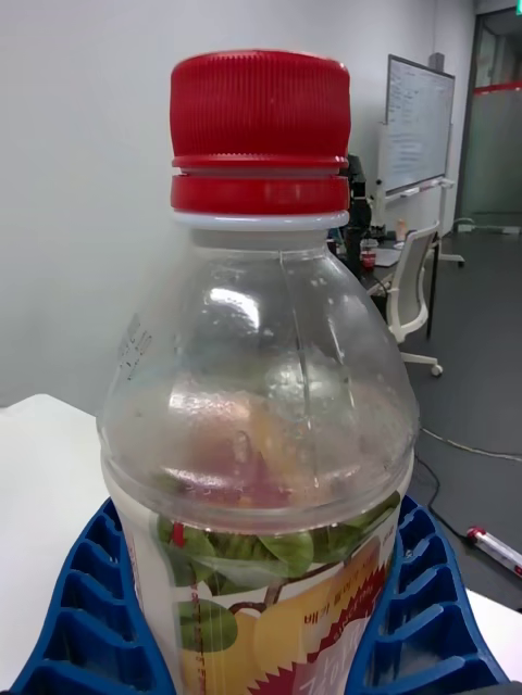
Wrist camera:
> Which of these two is further from the camera: the spot at (119, 210), the spot at (380, 52)?
spot at (380, 52)
> For the spot at (385, 150) and the spot at (35, 344), which is farther from the camera?
spot at (385, 150)
> If you measured straight from the spot at (479, 257) to the spot at (35, 344) with a ruler, what would you get? (Unit: feet) No need to be exact. Just the number.
16
> Find the distance between the spot at (479, 257) and the camera. (Unit: feet) No need to be exact. Just the number.
16
> Along the viewing direction, how far away is the spot at (154, 74)? (Unit: feet) No need to be exact. Just the number.
6
> What's the depth to the spot at (382, 12)? (Unit: feet) No need to be exact. Just the number.
10
